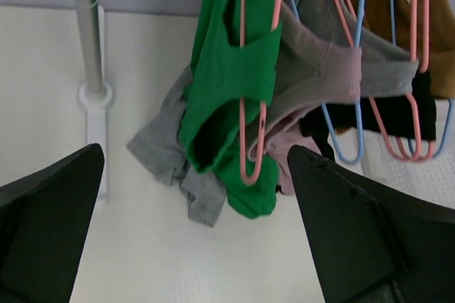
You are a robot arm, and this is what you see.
Input: Would the brown garment at (444, 67) remain out ahead of the end effector after it moves 70mm forward?
A: No
B: Yes
Output: B
Input: How far sideways must you move the gripper to be aligned with the brown garment at (444, 67)?
A: 224mm left
B: 224mm right
Output: B
Input: Can you tell how far the grey garment at (156, 146) is from the camera?
A: 537mm
B: 329mm
Output: A
